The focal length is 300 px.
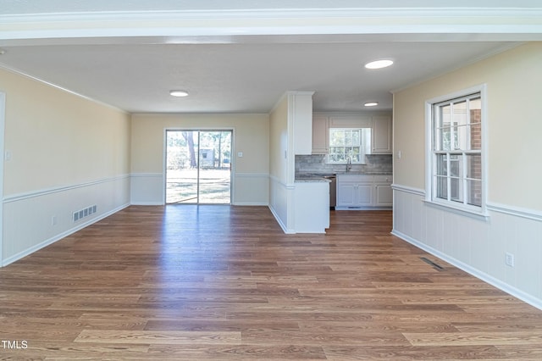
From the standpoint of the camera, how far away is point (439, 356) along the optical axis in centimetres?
190

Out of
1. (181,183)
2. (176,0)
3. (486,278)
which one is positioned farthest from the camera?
(181,183)

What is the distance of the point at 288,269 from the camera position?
3.39 meters

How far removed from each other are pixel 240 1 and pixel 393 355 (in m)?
2.54

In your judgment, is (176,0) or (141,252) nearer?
(176,0)

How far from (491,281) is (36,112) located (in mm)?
5686

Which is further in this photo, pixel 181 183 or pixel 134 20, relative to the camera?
pixel 181 183

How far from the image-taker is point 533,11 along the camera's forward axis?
2168mm

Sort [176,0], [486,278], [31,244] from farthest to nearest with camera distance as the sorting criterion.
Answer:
[31,244], [486,278], [176,0]

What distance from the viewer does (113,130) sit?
6555 millimetres

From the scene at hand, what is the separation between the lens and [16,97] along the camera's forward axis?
11.9 feet

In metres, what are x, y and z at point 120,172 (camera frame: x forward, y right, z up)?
(7.05, -3.51, 0.19)

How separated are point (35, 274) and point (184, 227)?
2390mm

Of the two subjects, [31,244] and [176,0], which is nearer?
[176,0]

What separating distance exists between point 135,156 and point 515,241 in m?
7.63

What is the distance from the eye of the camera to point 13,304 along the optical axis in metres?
2.51

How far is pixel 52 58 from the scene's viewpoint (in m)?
3.16

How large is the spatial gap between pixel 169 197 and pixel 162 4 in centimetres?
635

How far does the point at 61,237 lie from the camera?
455 cm

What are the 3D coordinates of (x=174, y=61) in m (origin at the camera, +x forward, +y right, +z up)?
(3.31, -1.05, 1.30)

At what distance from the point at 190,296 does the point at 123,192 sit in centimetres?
540

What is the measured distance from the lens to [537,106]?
2568 millimetres

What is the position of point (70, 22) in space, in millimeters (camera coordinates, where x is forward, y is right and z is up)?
(2252, -1491, 1176)
